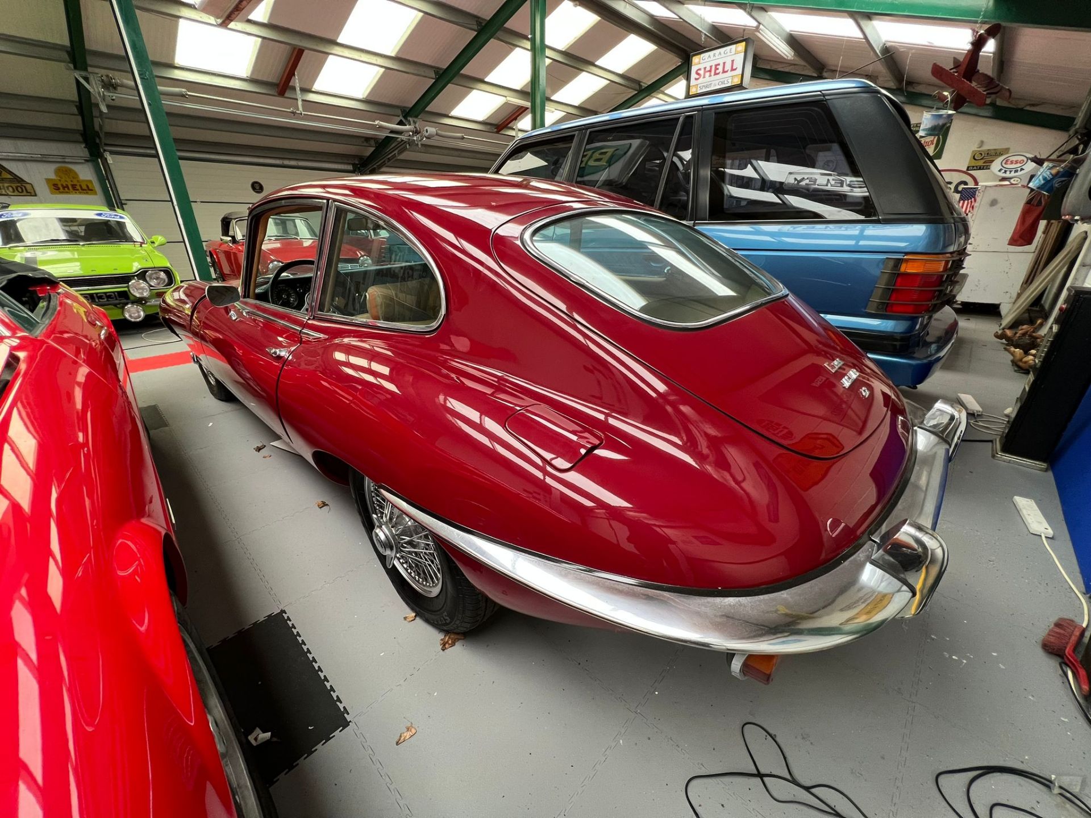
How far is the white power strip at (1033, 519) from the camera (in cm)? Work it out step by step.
Endpoints: (1019, 496), (1045, 537)
Physical span ≈ 23.1 cm
Apparent span = √((1045 − 1019)² + (537 − 496)²) = 49 px
Focal length ≈ 450 px
Distance = focal length × physical span / apparent span = 450 × 23.1 / 49 = 212.1 cm
